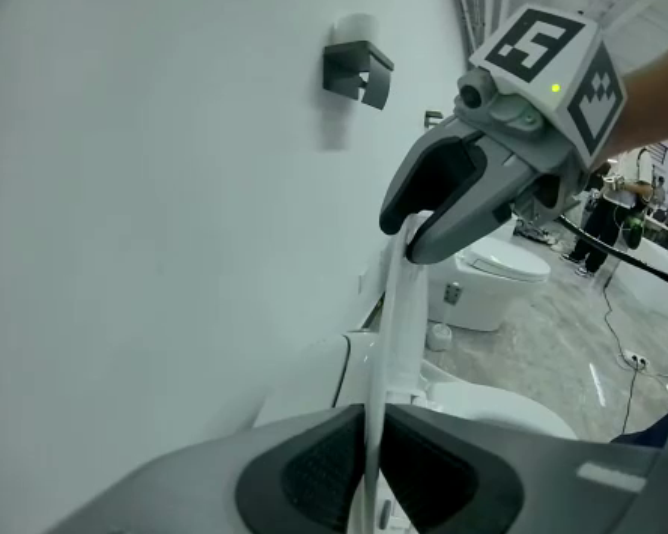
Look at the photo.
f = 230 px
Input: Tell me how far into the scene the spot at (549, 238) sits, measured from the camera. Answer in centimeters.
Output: 214.6
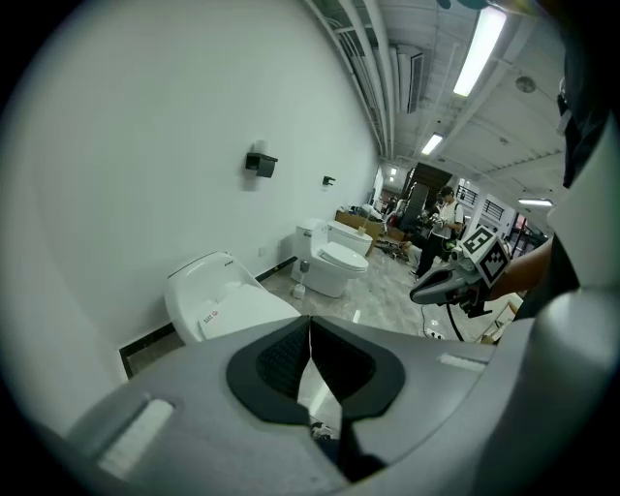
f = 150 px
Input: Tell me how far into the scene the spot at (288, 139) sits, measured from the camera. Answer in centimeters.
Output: 100.1
